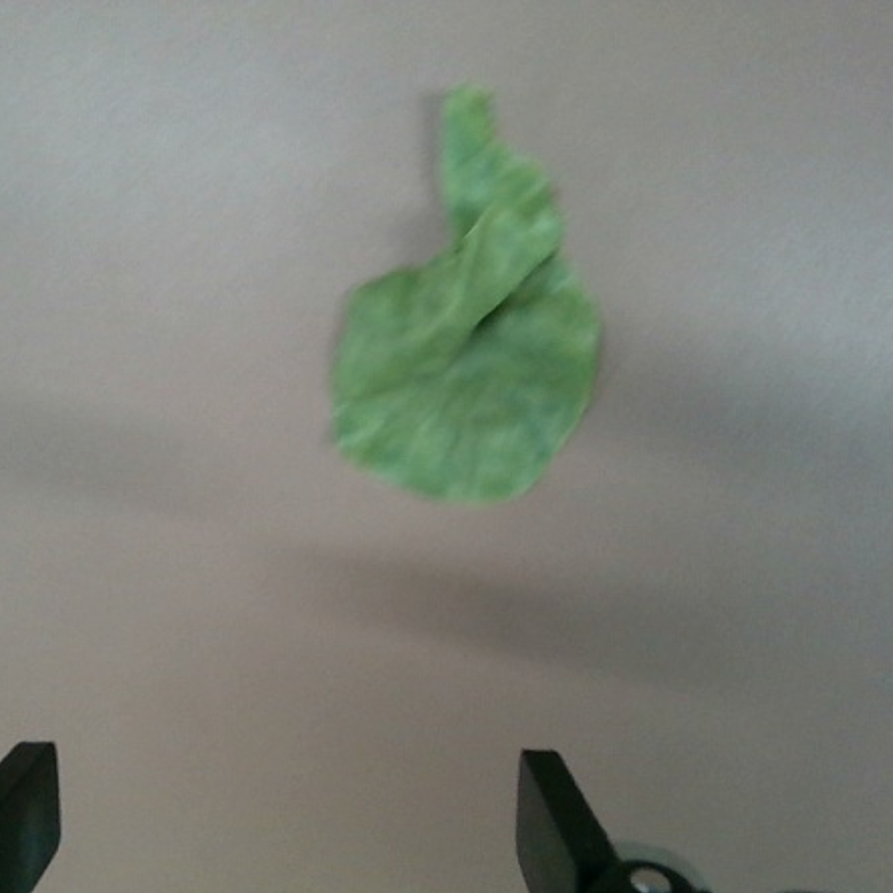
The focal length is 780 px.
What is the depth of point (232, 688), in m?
0.351
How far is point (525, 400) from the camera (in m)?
0.300
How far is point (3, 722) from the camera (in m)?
0.368
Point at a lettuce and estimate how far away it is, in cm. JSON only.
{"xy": [470, 363], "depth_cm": 29.7}
